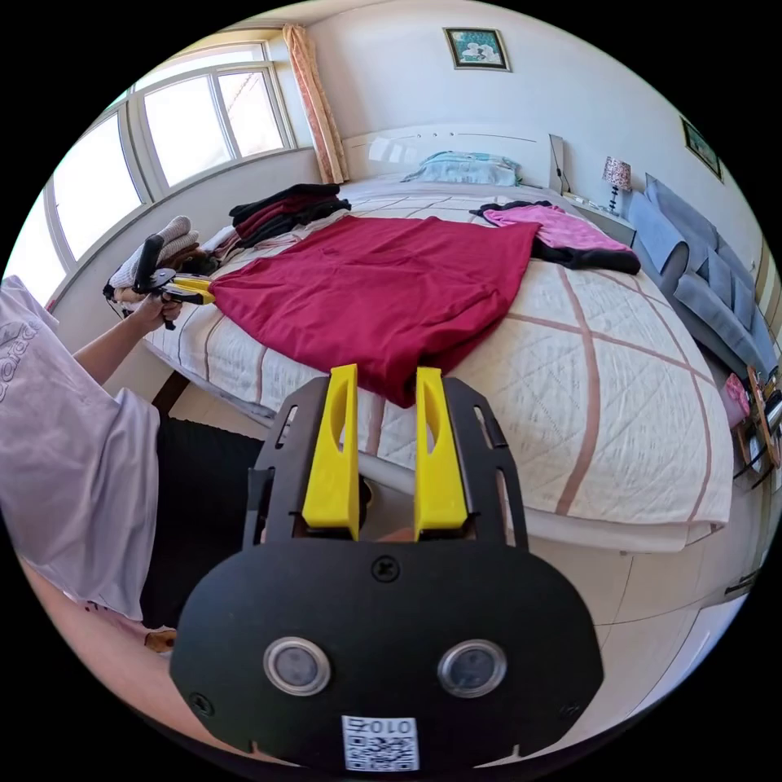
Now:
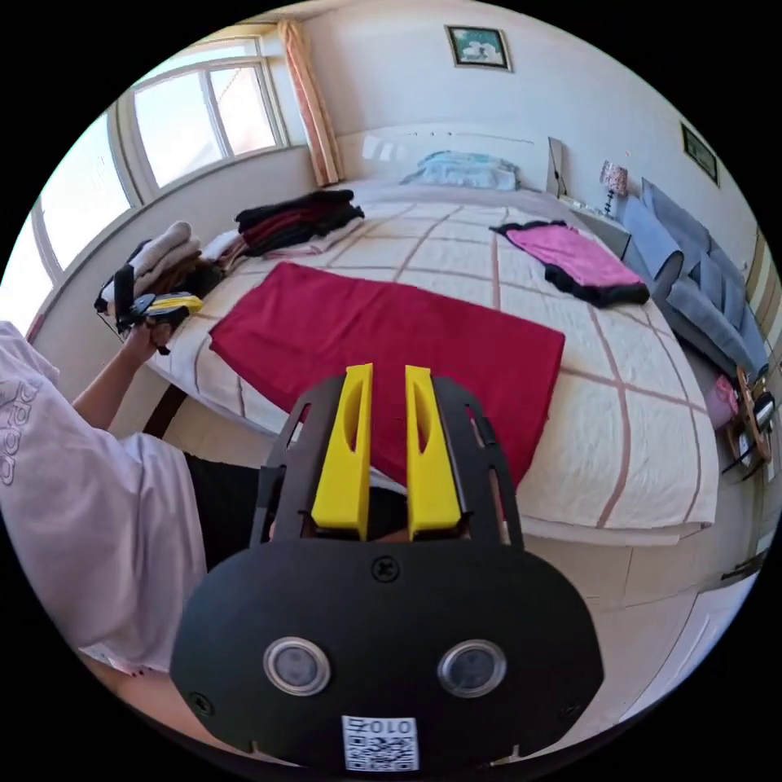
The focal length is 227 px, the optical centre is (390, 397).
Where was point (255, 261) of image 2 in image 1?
[247, 252]
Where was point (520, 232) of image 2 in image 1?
[497, 211]
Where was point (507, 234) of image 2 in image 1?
[484, 213]
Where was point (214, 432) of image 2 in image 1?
[210, 418]
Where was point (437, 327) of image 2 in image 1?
[374, 286]
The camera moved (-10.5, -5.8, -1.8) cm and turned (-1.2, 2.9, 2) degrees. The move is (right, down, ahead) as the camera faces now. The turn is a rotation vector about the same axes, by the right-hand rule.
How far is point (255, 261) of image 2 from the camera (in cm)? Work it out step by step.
Same point in image 1: (247, 252)
Lens distortion: too large to triangulate
Depth by eye ≈ 59.9 cm
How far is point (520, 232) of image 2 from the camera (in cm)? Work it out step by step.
Same point in image 1: (497, 211)
Lens distortion: too large to triangulate
Depth by eye ≈ 44.6 cm
